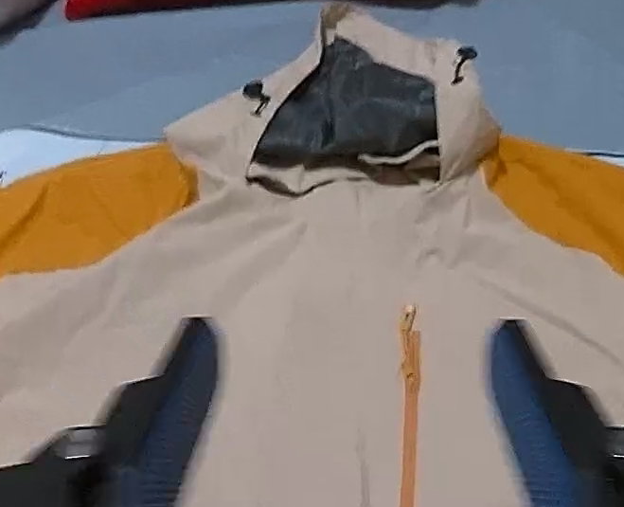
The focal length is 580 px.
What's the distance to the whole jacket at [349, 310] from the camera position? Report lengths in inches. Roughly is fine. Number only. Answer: 14
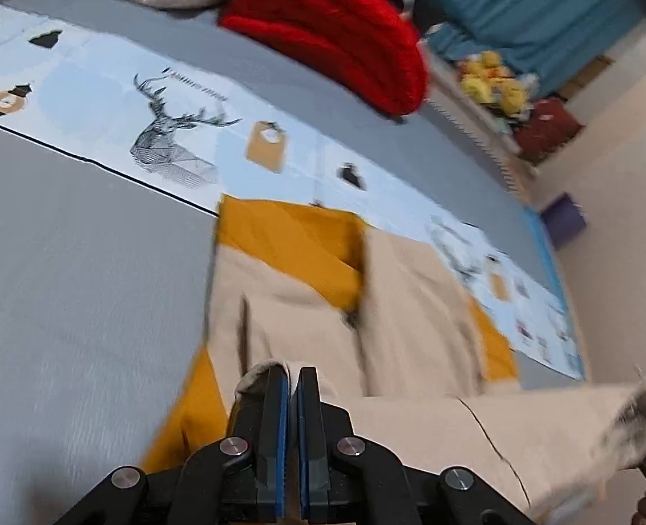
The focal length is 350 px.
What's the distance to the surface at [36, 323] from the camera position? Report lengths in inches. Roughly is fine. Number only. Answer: 8
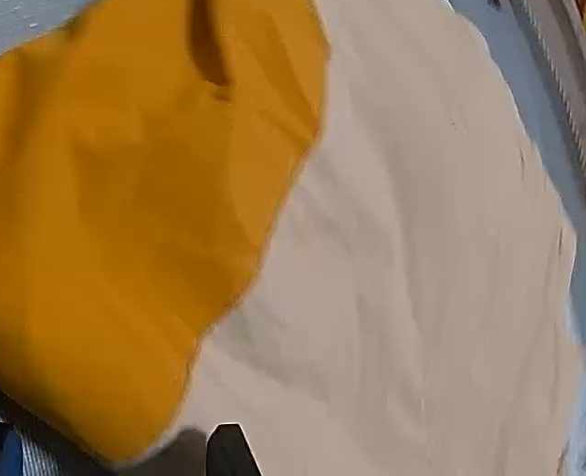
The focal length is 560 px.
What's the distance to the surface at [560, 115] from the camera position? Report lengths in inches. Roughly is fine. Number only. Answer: 46
